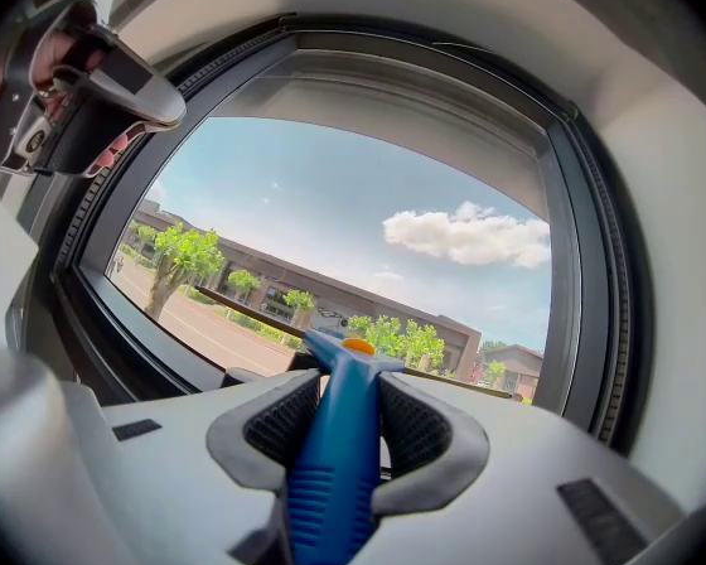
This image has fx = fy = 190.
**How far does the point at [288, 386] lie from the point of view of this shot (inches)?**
3.0 inches

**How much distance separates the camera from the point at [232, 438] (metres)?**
0.040 metres

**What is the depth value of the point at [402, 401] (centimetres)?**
7.5 centimetres

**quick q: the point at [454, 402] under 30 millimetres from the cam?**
No

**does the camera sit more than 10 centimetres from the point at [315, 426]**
No

